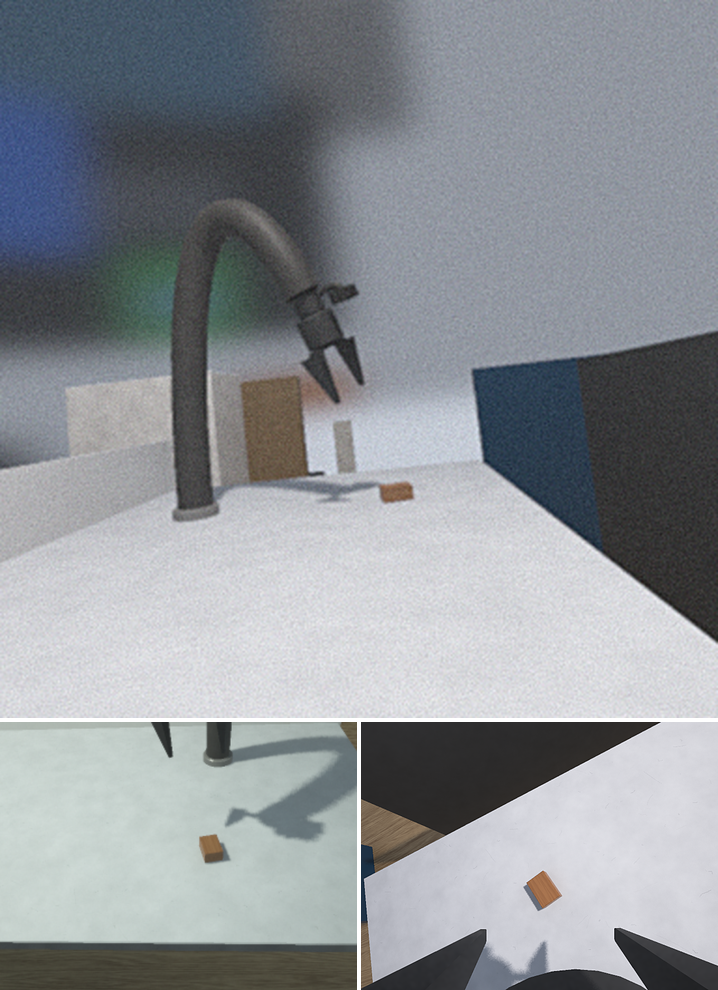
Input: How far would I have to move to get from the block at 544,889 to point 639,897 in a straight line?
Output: 16.5 cm.
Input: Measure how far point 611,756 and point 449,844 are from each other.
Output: 41.8 cm.
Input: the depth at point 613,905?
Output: 33.4 cm.
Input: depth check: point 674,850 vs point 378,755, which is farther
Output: Point 378,755.
